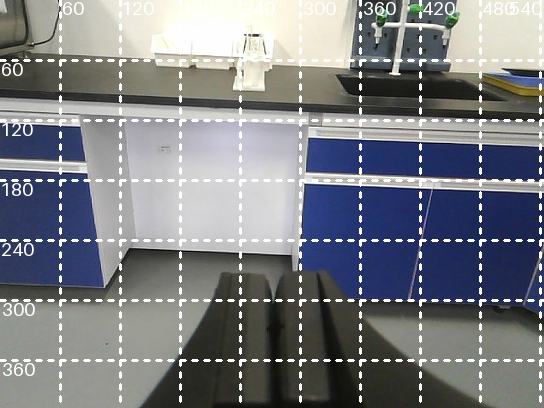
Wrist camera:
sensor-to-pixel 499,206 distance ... 131 cm.
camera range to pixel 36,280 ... 145 cm.
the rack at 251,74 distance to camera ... 130 cm.
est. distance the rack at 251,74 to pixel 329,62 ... 66 cm.
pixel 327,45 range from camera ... 182 cm.
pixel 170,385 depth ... 7 cm.
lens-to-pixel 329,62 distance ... 184 cm.
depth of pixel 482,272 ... 140 cm.
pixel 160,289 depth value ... 160 cm.
